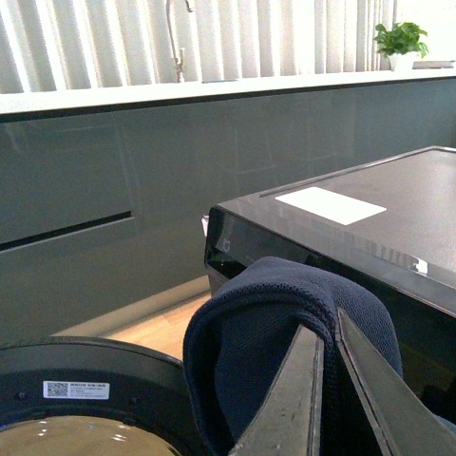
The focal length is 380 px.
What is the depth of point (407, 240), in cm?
37.9
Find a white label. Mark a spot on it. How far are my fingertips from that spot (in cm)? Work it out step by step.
Where the fingertips would meet: at (312, 317), depth ≈ 10.0 cm
White label: at (53, 389), depth ≈ 47.0 cm
Forward = object depth − fingertip depth = 47.0 − 10.0 = 37.0 cm
Right of the fingertips ≈ -29.6 cm
Down from the fingertips ≈ 17.5 cm
Total distance = √(forward² + right² + down²) = √(37.0² + (-29.6)² + 17.5²) = 50.5 cm
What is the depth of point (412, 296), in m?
0.281
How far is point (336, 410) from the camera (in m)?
0.080
